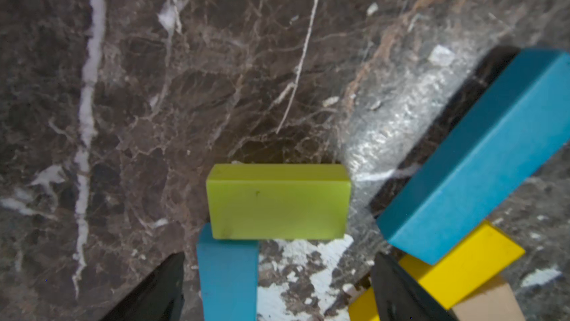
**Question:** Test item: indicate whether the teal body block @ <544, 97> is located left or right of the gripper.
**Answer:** Right

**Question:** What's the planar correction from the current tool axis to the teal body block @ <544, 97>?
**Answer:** Right by 91 mm, up by 65 mm

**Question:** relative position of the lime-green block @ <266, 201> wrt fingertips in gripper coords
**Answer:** Left by 5 mm, up by 24 mm, forward by 11 mm

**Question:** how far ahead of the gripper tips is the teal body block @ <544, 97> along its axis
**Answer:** 12 mm

